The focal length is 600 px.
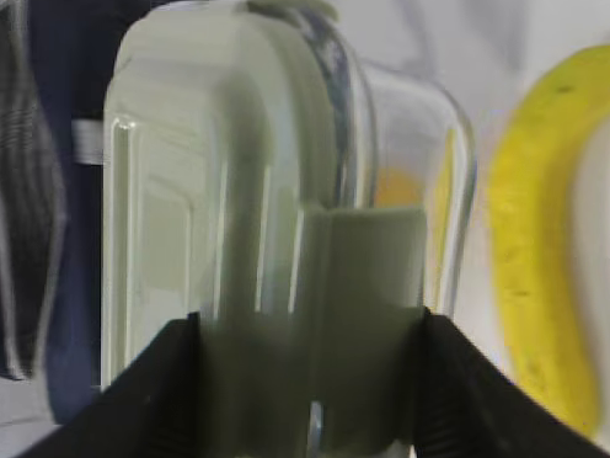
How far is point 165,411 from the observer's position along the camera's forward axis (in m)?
0.088

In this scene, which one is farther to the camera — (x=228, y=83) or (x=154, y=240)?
(x=154, y=240)

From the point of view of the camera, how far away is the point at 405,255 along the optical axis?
10.3 centimetres

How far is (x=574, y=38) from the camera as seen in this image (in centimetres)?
29.8

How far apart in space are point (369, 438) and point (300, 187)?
1.84 inches

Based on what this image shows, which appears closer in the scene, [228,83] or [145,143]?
[228,83]

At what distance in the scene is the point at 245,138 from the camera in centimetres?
10.3

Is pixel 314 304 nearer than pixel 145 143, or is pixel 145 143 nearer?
pixel 314 304

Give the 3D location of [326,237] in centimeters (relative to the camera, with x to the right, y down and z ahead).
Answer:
(0.3, 0.1, 9.5)

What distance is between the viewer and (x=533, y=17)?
12.42 inches

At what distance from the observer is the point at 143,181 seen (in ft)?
0.464

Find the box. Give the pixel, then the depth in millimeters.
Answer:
[233,200], 104 millimeters

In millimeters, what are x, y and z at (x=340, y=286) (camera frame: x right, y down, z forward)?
(6, 9, 98)

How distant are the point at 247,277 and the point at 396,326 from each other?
27mm

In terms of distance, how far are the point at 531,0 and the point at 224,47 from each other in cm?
25.9

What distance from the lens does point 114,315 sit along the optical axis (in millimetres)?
161

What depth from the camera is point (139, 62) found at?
13.9 centimetres

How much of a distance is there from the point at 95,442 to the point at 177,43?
8.2 centimetres
